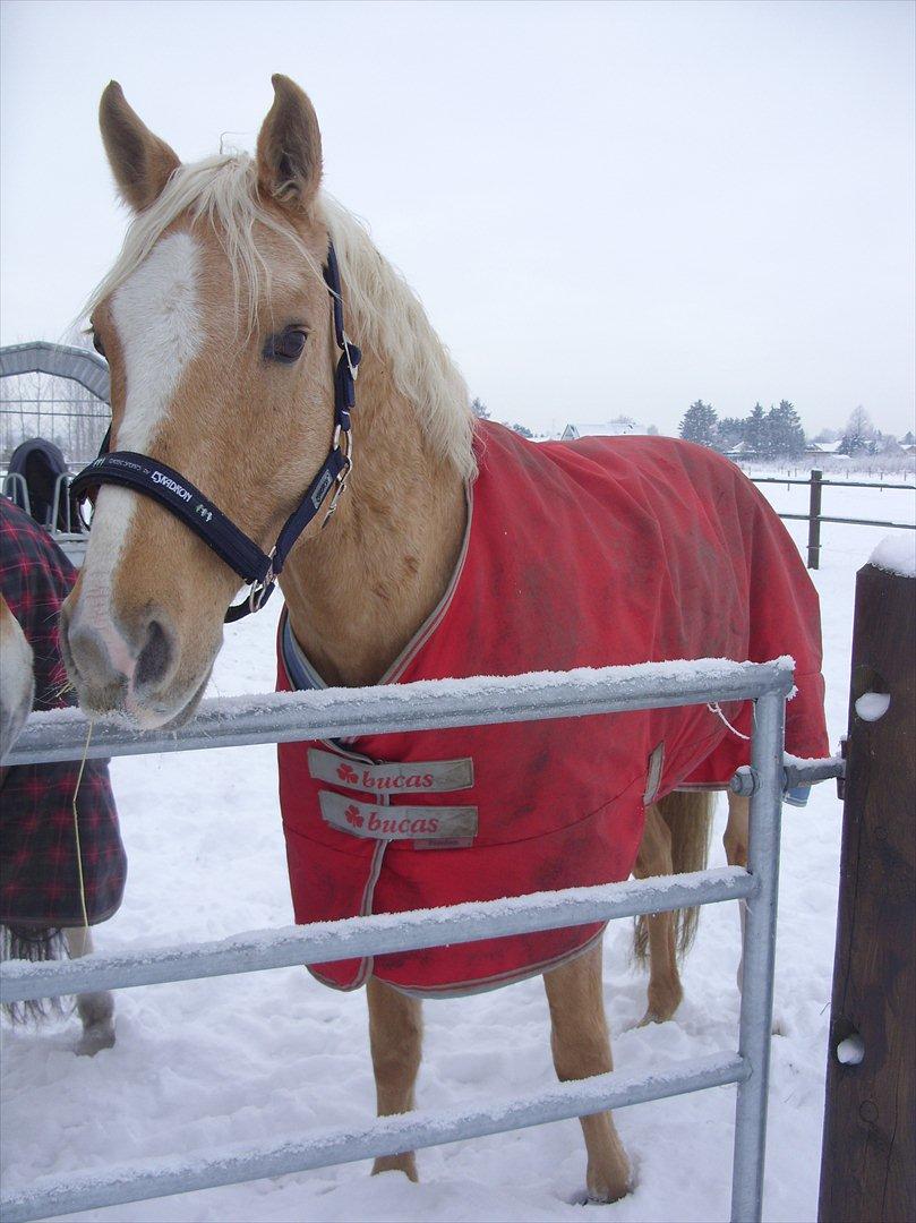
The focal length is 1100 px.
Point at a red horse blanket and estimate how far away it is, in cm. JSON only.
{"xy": [571, 775], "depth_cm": 177.7}
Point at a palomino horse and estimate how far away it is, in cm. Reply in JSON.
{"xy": [395, 581], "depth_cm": 176.1}
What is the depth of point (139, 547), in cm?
134.3
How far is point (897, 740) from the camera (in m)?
1.35
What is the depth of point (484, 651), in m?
1.78
